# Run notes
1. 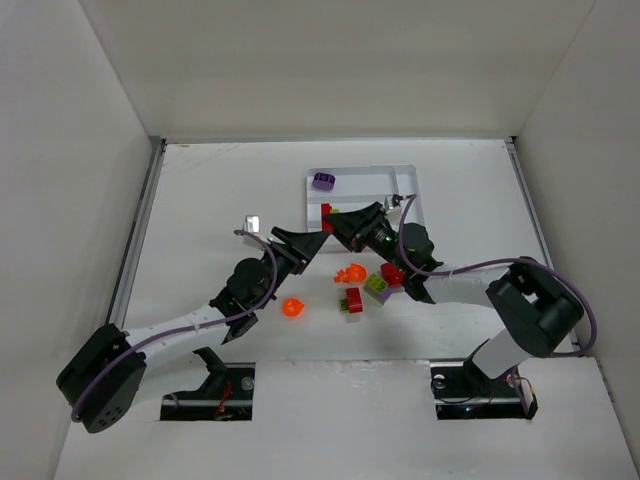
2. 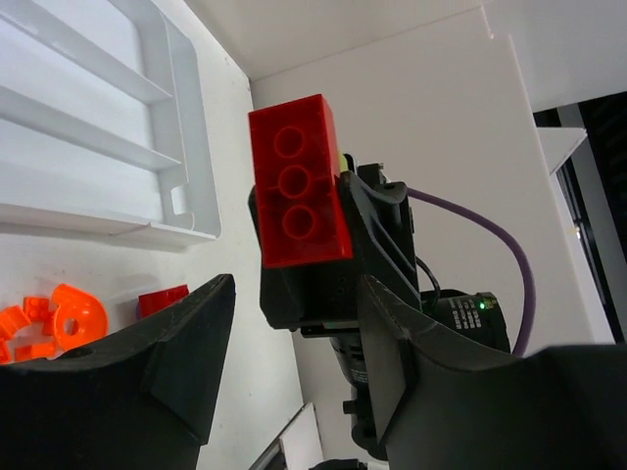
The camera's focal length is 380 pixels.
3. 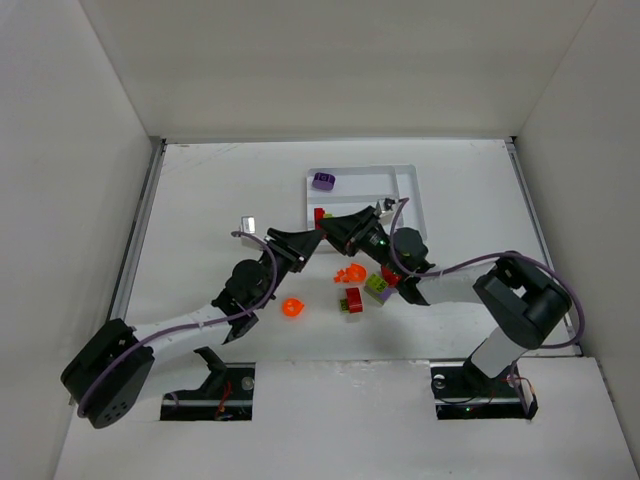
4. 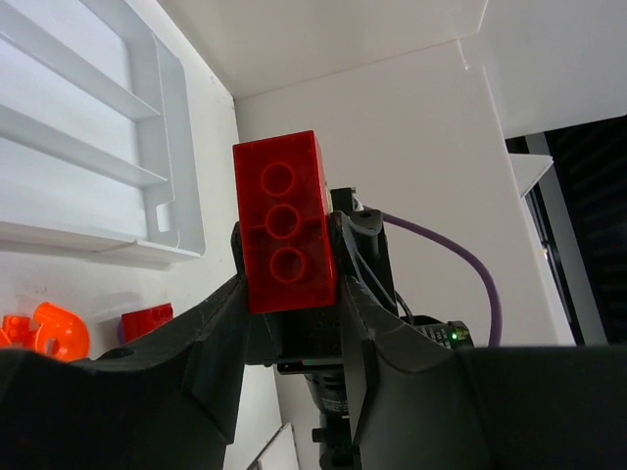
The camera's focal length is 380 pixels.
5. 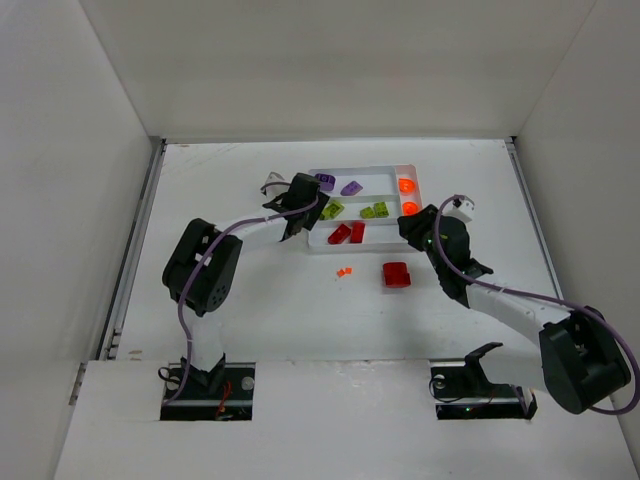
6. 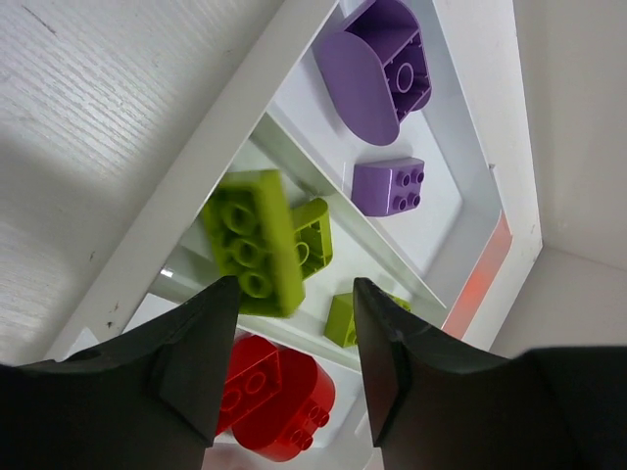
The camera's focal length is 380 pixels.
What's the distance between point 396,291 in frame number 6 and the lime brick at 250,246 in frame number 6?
About 197 millimeters, straight-line.

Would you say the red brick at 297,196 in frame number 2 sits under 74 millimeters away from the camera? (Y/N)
N.

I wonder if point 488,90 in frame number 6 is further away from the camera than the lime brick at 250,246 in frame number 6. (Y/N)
Y.

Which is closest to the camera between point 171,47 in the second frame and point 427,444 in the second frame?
Point 427,444 in the second frame, it seems.

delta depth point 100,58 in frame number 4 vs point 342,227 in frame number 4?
The gap is 245 millimeters.

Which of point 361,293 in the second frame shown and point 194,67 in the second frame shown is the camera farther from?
Point 194,67 in the second frame shown sits farther back.

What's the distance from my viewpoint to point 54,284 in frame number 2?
Somewhere near 282 millimeters.

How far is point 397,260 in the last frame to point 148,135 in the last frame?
Straight line: 174 millimeters.

